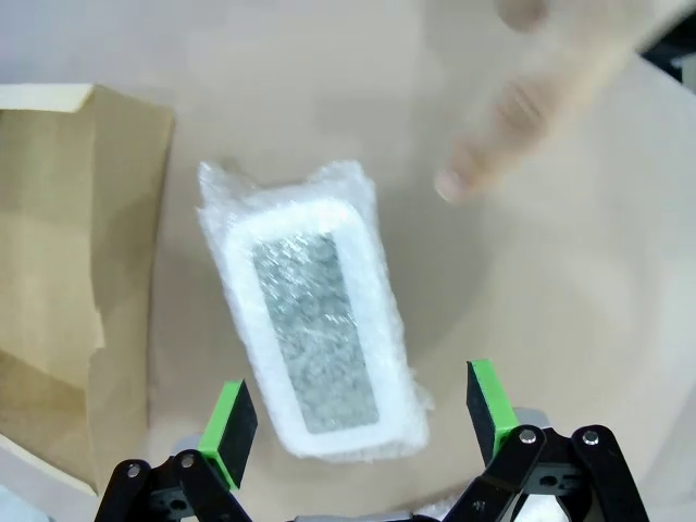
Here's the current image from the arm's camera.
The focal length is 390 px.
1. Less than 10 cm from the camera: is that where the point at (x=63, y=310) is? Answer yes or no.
no
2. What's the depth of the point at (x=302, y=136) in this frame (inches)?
8.8
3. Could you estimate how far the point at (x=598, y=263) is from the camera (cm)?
24.1
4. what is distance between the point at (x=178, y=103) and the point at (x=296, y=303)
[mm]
149
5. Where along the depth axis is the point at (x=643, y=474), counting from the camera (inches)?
11.3
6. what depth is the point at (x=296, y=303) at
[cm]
18.8
